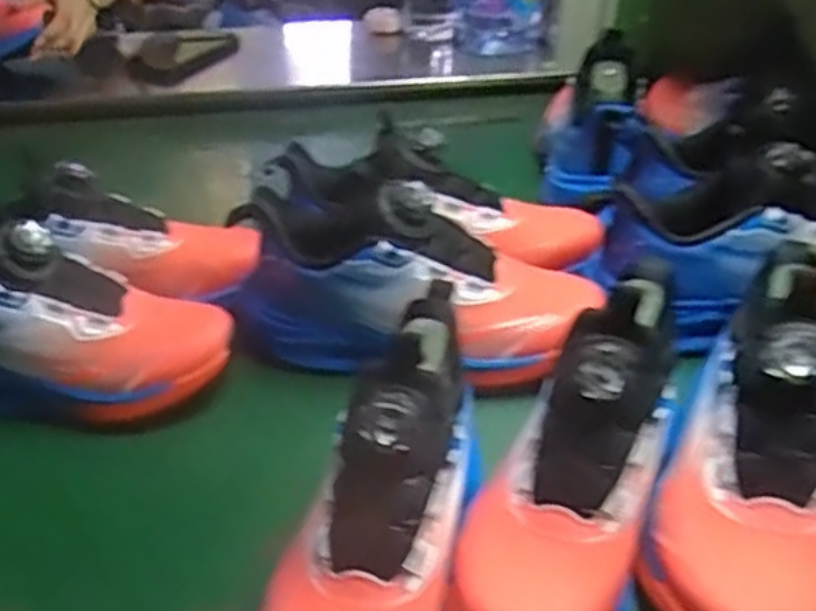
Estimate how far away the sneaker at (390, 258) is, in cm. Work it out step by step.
Edge pixels: (254, 268), (599, 307)
Physical size across the line of sight ≈ 22.6 cm
Size in pixels = √((599 - 254)² + (307 - 268)²) = 347 px
Focal length ≈ 860 px
Depth = focal length × physical size / size in pixels = 860 × 22.6 / 347 = 56.0 cm
